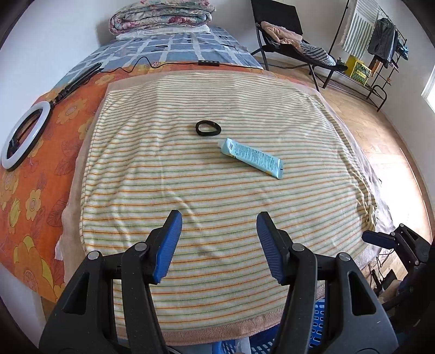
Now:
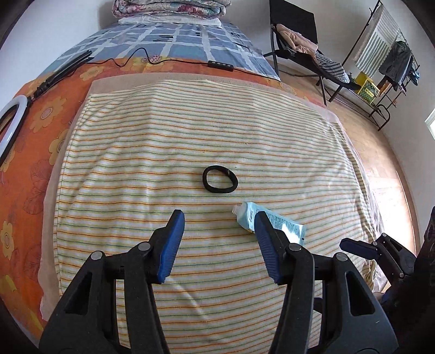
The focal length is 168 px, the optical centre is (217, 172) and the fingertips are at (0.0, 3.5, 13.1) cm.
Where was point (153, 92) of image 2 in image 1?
[158, 84]
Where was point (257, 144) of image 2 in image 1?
[237, 108]
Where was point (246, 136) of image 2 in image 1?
[228, 104]
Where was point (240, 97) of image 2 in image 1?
[224, 81]
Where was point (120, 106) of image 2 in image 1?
[134, 95]
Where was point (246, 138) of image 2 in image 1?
[228, 105]
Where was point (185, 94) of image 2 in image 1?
[182, 84]
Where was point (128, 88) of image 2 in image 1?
[139, 84]
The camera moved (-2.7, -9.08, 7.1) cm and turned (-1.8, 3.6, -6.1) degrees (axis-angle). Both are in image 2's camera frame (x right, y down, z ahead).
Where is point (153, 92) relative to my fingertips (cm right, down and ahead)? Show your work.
Same point in image 1: (158, 84)
Lens distortion: too large to triangulate
Estimated depth ≈ 23.6 cm
Right of the camera ≈ -10.5 cm
Down from the camera ≈ -12.9 cm
Offset = (right, down, depth) - fingertips = (-10.5, -12.9, 23.6) - (0.0, 3.5, 13.1) = (-10.5, -16.4, 10.5) cm
Between the fingers? no
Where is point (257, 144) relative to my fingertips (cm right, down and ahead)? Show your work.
Same point in image 1: (237, 108)
Lens distortion: too large to triangulate
Estimated depth ≈ 24.2 cm
Right of the camera = (x - centre x) * depth / focal length = (257 - 217) * 24.2 / 168 = 5.8 cm
Down from the camera = (y - centre y) * depth / focal length = (144 - 172) * 24.2 / 168 = -4.0 cm
Offset = (right, down, depth) - fingertips = (5.8, -4.0, 24.2) - (0.0, 3.5, 13.1) = (5.8, -7.5, 11.1) cm
Between the fingers? no
